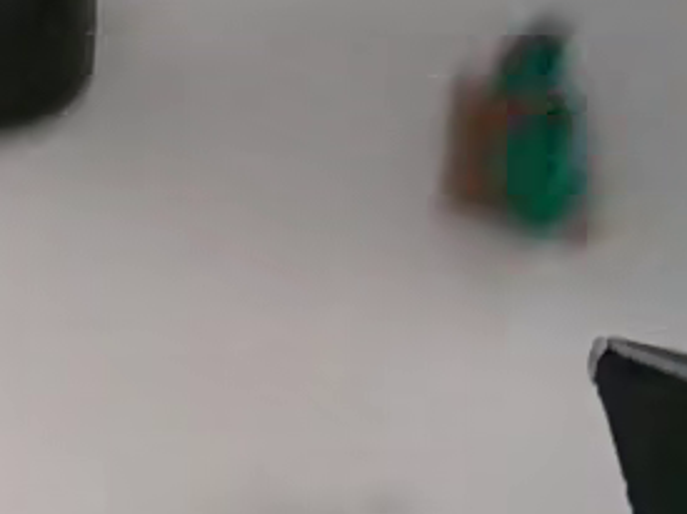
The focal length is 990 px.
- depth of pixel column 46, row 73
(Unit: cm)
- about 16.9 centimetres
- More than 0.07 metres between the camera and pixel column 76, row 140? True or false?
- true
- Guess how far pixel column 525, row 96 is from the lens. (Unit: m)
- about 0.191 metres
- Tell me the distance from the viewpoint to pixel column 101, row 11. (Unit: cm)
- about 19.7 centimetres
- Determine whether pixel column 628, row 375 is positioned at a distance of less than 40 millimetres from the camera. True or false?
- false
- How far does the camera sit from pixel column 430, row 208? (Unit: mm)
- about 177 millimetres
